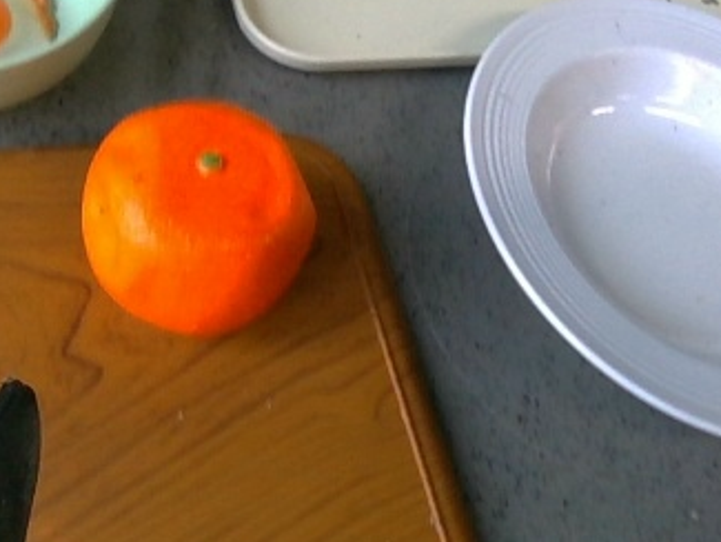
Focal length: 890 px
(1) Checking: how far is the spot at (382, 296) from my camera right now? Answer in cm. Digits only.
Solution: 31.8
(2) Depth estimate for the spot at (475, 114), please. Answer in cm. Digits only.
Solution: 34.7
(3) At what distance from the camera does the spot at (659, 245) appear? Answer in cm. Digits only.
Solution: 37.6
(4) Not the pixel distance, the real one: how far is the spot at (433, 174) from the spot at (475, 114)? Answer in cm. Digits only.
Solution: 3.3
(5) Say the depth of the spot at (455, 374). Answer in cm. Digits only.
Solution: 32.4
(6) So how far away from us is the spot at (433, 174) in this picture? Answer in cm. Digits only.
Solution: 36.7
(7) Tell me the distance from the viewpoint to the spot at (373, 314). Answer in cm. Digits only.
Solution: 31.4
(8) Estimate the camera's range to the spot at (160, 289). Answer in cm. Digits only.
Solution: 25.0
